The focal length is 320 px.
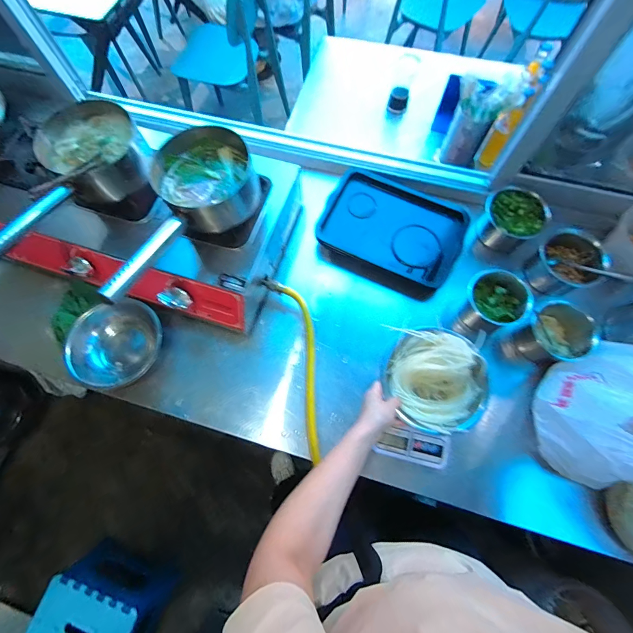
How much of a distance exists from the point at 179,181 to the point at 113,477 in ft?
4.17

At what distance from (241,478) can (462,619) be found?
47.60 inches

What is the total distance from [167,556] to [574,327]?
59.73 inches

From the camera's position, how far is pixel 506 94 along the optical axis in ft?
2.29

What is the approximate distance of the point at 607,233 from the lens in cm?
73.5

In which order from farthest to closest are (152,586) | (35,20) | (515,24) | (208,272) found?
(515,24) > (152,586) > (35,20) > (208,272)

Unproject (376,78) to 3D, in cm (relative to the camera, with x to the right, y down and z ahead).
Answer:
(18.8, -75.2, 101.1)

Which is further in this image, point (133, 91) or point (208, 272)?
point (133, 91)

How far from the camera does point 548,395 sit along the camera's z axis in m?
0.58

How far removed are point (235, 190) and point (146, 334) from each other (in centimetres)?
35.4

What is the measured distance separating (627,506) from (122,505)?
5.072ft

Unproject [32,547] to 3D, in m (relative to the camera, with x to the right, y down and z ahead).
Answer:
(-1.044, 0.852, 1.178)

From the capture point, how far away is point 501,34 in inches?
75.51

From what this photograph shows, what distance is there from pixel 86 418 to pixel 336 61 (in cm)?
164.9

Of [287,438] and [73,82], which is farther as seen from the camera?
[73,82]

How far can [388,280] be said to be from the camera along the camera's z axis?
2.397ft

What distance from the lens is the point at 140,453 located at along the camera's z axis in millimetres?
1326

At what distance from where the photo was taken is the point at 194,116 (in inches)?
34.57

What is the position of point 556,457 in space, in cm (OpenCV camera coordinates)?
(42.2, 24.8, 56.2)

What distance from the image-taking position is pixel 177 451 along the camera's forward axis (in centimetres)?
132.7

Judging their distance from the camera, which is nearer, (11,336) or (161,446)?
(11,336)

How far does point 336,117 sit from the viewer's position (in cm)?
108.4

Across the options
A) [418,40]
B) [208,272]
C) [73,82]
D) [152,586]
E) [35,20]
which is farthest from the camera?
[418,40]
